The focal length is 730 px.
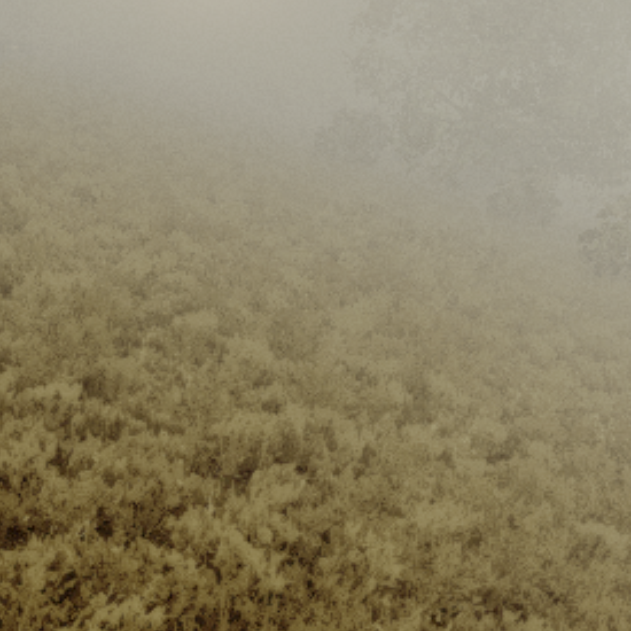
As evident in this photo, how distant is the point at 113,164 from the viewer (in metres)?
17.9

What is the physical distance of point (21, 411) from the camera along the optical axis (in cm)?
626

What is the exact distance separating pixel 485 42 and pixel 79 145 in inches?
718

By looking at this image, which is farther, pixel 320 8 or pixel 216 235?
pixel 320 8

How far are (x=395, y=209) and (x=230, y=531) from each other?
67.3ft

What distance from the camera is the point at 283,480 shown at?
22.2 feet

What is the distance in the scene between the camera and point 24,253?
9.12 meters

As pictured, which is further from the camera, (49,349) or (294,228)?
(294,228)

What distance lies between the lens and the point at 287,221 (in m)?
17.4

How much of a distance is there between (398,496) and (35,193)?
30.3ft

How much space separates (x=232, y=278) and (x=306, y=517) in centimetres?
678

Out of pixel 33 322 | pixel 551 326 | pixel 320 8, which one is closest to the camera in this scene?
pixel 33 322

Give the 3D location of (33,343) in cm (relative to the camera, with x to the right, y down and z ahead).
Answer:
(-297, 29, 735)

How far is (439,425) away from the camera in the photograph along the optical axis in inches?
354

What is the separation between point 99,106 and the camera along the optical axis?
3042cm

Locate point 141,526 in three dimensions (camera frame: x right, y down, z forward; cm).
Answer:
(-129, 155, 524)

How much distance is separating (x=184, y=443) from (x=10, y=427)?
1.65m

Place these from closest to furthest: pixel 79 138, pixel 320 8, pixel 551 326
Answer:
1. pixel 551 326
2. pixel 79 138
3. pixel 320 8

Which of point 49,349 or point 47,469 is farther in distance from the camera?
point 49,349

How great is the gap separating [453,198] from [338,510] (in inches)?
1136

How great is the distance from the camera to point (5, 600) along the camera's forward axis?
4416mm

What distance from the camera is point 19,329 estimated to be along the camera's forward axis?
7.51m
